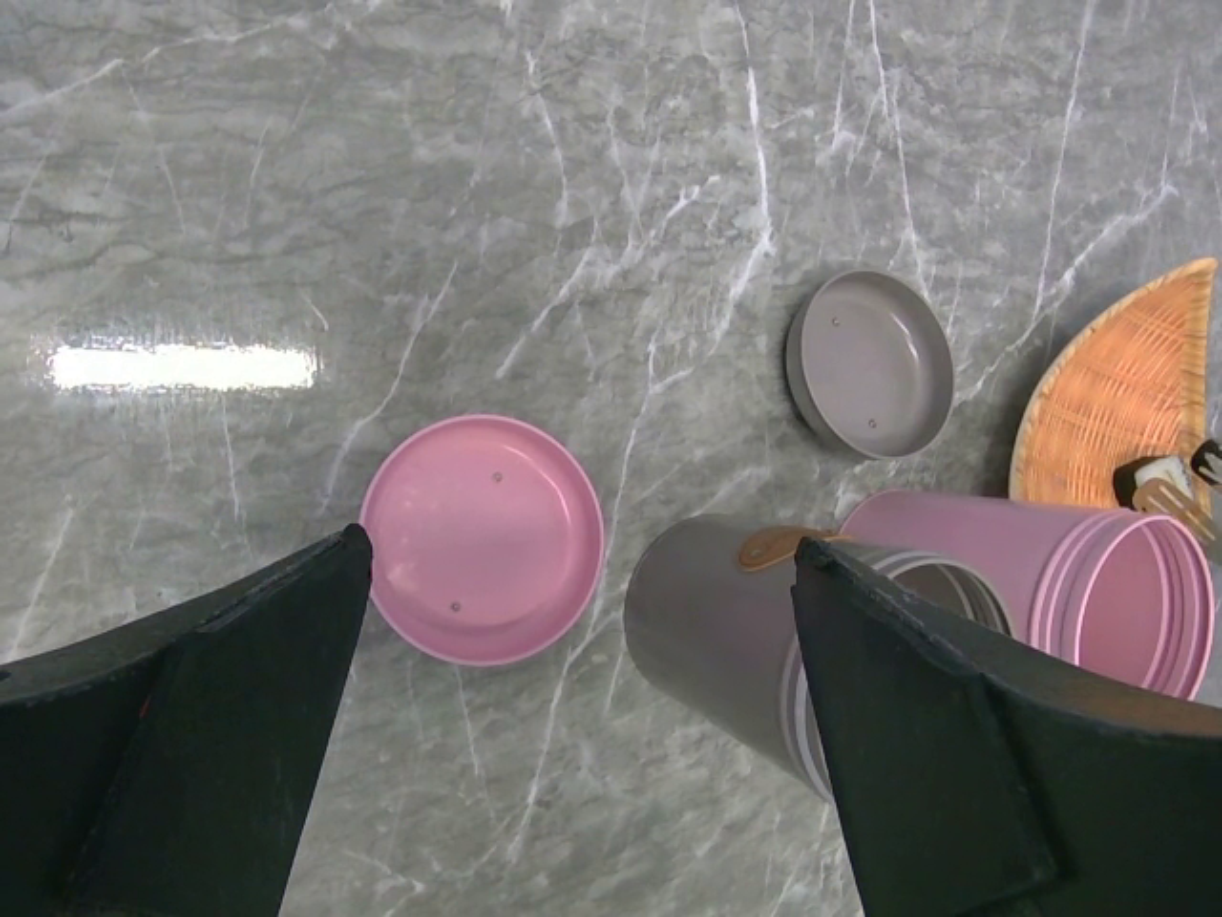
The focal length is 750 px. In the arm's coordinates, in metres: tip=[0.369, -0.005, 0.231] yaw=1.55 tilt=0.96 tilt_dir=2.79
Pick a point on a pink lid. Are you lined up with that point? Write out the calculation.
Pink lid: pixel (482, 541)
Where the gripper would land, going straight down: (406, 501)
Offset right in the picture ~ 0.034 m
Offset up in the picture ~ -0.019 m
Picture right, in the arm's axes = (cos(yaw), sin(yaw)) = (cos(1.55), sin(1.55)) = (0.021, 1.000)
Picture up, in the arm's axes = (-sin(yaw), cos(yaw)) = (-1.000, 0.021)
Move = offset right * picture right + offset up * picture up = 0.034 * (0.021, 1.000) + (-0.019) * (-1.000, 0.021) = (0.020, 0.034) m
Goal = tip + move = (0.369, -0.005) + (0.020, 0.034) = (0.389, 0.029) m
Length of the move = sqrt(0.020**2 + 0.034**2) = 0.039 m
Lined up (within 0.02 m)? 0.039 >= 0.02, so no
